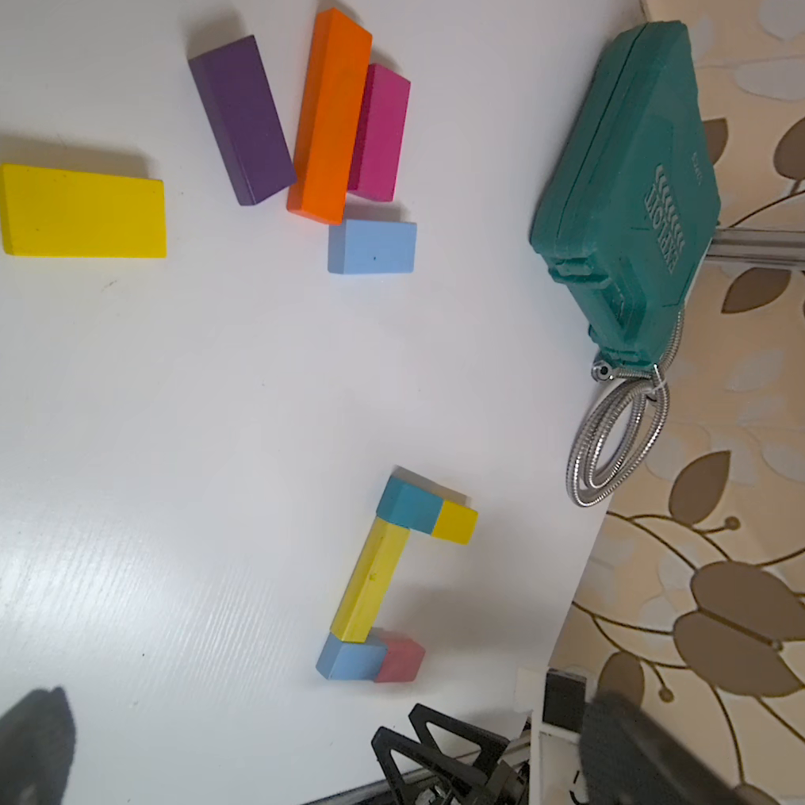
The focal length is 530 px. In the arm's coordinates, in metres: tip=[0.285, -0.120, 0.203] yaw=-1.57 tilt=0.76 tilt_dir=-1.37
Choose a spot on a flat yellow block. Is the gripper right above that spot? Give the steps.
Flat yellow block: pixel (82, 211)
Going straight down, the gripper lands at: (25, 433)
Offset right in the picture ≈ 0.029 m
Offset up in the picture ≈ 0.083 m
Picture right, in the arm's axes = (cos(yaw), sin(yaw)) = (cos(-1.57), sin(-1.57)) = (0.001, -1.000)
Picture up, in the arm's axes = (-sin(yaw), cos(yaw)) = (1.000, 0.001)
Move = offset right * picture right + offset up * picture up = 0.029 * (0.001, -1.000) + 0.083 * (1.000, 0.001) = (0.083, -0.029) m
Goal = tip + move = (0.285, -0.120) + (0.083, -0.029) = (0.368, -0.149) m
Length of the move = sqrt(0.083^2 + (-0.029)^2) = 0.088 m
Lined up (within 0.02 m)? 0.088 >= 0.02, so no
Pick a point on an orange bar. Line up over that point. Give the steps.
Orange bar: pixel (331, 113)
Going straight down, the gripper lands at: (25, 433)
Offset right in the picture ≈ 0.155 m
Offset up in the picture ≈ 0.127 m
Picture right, in the arm's axes = (cos(yaw), sin(yaw)) = (cos(-1.57), sin(-1.57)) = (0.001, -1.000)
Picture up, in the arm's axes = (-sin(yaw), cos(yaw)) = (1.000, 0.001)
Move = offset right * picture right + offset up * picture up = 0.155 * (0.001, -1.000) + 0.127 * (1.000, 0.001) = (0.127, -0.155) m
Goal = tip + move = (0.285, -0.120) + (0.127, -0.155) = (0.412, -0.275) m
Length of the move = sqrt(0.127^2 + (-0.155)^2) = 0.200 m
Lined up before the move (within 0.02 m)? 0.200 >= 0.02, so no
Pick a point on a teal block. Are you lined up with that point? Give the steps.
Teal block: pixel (408, 503)
Going straight down, the gripper lands at: (25, 433)
Offset right in the picture ≈ 0.234 m
Offset up in the picture ≈ -0.107 m
Picture right, in the arm's axes = (cos(yaw), sin(yaw)) = (cos(-1.57), sin(-1.57)) = (0.001, -1.000)
Picture up, in the arm's axes = (-sin(yaw), cos(yaw)) = (1.000, 0.001)
Move = offset right * picture right + offset up * picture up = 0.234 * (0.001, -1.000) + (-0.107) * (1.000, 0.001) = (-0.107, -0.234) m
Goal = tip + move = (0.285, -0.120) + (-0.107, -0.234) = (0.178, -0.354) m
Length of the move = sqrt((-0.107)^2 + (-0.234)^2) = 0.257 m
Lined up (within 0.02 m)? 0.257 >= 0.02, so no
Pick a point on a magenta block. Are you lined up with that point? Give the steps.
Magenta block: pixel (379, 132)
Going straight down, the gripper lands at: (25, 433)
Offset right in the picture ≈ 0.188 m
Offset up in the picture ≈ 0.122 m
Picture right, in the arm's axes = (cos(yaw), sin(yaw)) = (cos(-1.57), sin(-1.57)) = (0.001, -1.000)
Picture up, in the arm's axes = (-sin(yaw), cos(yaw)) = (1.000, 0.001)
Move = offset right * picture right + offset up * picture up = 0.188 * (0.001, -1.000) + 0.122 * (1.000, 0.001) = (0.122, -0.188) m
Goal = tip + move = (0.285, -0.120) + (0.122, -0.188) = (0.407, -0.308) m
Length of the move = sqrt(0.122^2 + (-0.188)^2) = 0.224 m
Lined up (within 0.02 m)? 0.224 >= 0.02, so no
